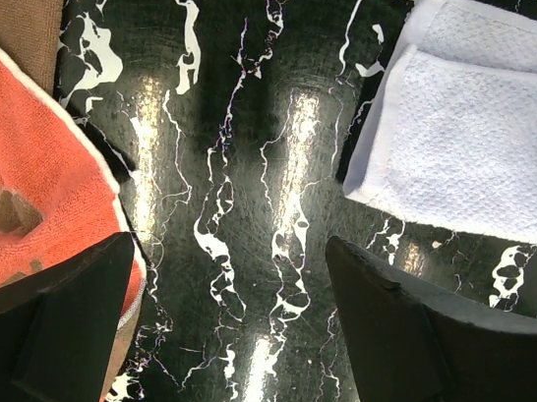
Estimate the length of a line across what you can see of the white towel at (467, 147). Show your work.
Actual size ≈ 12.9 cm
Edges: (440, 225), (515, 14)
Apparent size = sqrt((515 - 440)^2 + (225 - 14)^2) = 224 px
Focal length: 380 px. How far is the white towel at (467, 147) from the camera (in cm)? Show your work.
Depth = focal length * actual size / apparent size = 380 * 12.9 / 224 = 21.9 cm
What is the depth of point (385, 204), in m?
0.233
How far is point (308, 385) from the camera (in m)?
0.314
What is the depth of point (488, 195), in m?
0.249
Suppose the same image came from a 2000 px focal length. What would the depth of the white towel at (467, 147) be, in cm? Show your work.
Depth = focal length * actual size / apparent size = 2000 * 12.9 / 224 = 115.2 cm
